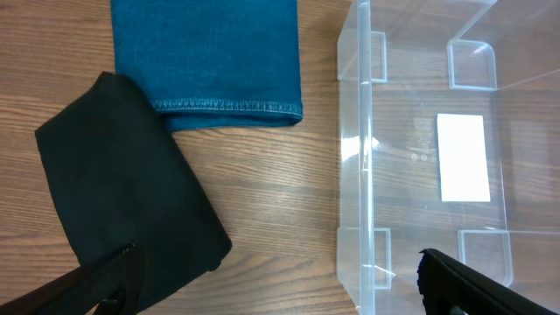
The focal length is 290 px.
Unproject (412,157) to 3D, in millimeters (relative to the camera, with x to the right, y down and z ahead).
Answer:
(181, -1, 393)

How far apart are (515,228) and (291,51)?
0.384 m

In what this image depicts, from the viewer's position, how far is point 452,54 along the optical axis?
1.378ft

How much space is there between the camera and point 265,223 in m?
0.361

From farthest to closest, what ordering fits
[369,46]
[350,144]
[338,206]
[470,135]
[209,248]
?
[470,135] > [338,206] > [350,144] > [209,248] > [369,46]

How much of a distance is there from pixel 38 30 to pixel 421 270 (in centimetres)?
49.5

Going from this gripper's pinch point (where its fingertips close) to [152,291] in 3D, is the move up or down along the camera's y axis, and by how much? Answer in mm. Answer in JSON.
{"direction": "down", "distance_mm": 109}

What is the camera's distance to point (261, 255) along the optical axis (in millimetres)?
355

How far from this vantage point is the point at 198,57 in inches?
12.69

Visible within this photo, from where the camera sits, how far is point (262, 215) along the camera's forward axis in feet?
1.188

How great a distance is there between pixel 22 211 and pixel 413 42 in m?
0.553

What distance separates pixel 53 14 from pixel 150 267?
0.352m

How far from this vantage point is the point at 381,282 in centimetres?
36.5

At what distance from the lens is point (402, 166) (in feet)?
1.279

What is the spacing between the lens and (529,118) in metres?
0.368

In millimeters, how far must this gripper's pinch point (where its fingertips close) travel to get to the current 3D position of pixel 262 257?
276

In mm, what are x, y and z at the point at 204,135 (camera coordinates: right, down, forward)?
(-100, -30, 368)

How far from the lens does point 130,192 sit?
298 millimetres

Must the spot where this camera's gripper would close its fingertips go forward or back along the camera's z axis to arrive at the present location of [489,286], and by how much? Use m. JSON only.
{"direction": "back", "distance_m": 0.028}

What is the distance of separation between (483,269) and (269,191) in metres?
0.310

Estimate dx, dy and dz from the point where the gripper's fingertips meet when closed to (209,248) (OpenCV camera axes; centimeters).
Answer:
(-7.8, 6.4, 21.4)

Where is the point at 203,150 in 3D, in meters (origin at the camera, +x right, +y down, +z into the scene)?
(-0.101, -0.010, 0.365)

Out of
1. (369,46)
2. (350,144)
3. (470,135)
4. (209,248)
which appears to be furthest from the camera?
(470,135)

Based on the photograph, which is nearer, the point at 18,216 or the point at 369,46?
the point at 369,46

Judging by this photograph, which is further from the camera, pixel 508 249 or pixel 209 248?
pixel 508 249

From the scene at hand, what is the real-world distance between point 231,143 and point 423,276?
30.6 cm

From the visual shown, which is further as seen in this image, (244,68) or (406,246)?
(406,246)
